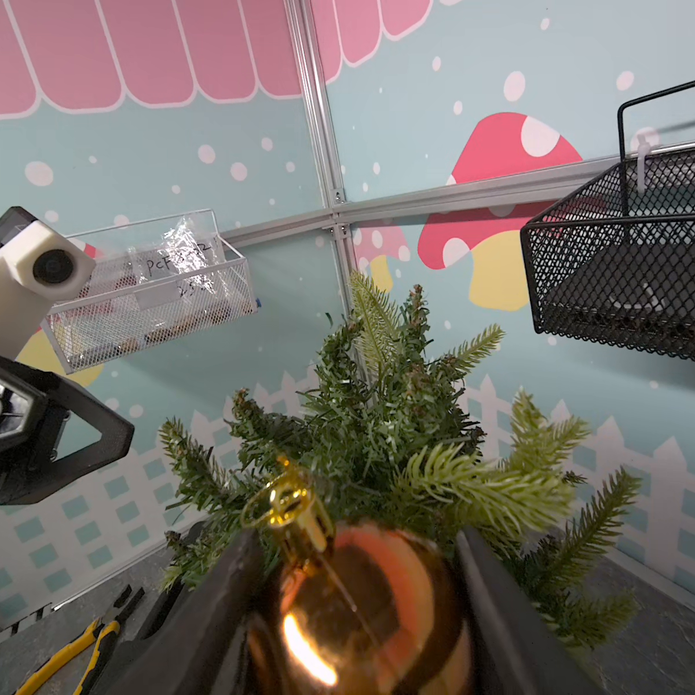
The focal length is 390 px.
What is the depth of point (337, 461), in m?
0.145
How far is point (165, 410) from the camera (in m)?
0.683
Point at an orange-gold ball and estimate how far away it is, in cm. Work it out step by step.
Location: (361, 624)
Edges: (262, 608), (462, 608)
Size in the image = 462 - 262 = 200 px
True size ≈ 3.7 cm
Depth = focal length * true size / size in the image = 390 * 3.7 / 200 = 7.2 cm
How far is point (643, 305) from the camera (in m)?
0.236
